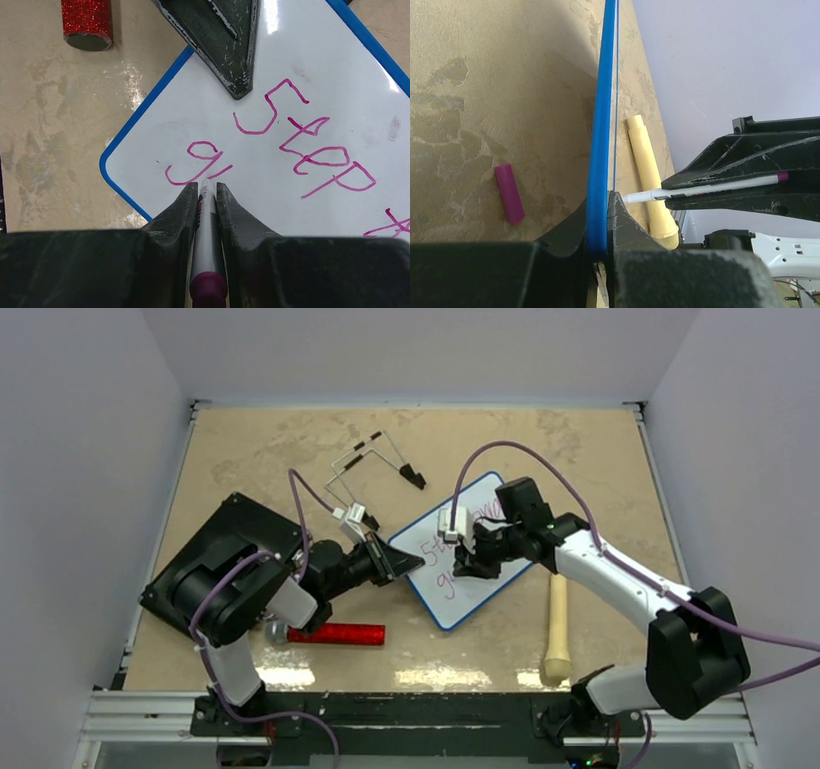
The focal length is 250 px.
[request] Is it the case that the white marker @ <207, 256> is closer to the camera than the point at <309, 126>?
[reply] yep
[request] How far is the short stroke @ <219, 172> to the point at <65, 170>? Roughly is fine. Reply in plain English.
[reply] A string stretched from the short stroke @ <219, 172> to the point at <65, 170> would measure 0.16m.
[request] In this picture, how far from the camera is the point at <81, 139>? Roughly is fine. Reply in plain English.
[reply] The distance between the camera and the point at <81, 139> comes out to 0.25m.
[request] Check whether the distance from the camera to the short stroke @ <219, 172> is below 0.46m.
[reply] yep
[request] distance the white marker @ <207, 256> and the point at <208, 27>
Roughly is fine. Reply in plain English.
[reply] From the white marker @ <207, 256> to the point at <208, 27> it is 0.13m.
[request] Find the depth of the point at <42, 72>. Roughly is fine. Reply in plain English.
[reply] The camera sees the point at <42, 72> at a depth of 0.25m.
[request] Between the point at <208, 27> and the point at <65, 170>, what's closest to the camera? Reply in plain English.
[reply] Of the point at <208, 27> and the point at <65, 170>, the one in front from the camera's view is the point at <208, 27>.
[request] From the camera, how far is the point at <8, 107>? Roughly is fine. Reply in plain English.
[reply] Looking through the camera, the point at <8, 107> is about 0.24m away.
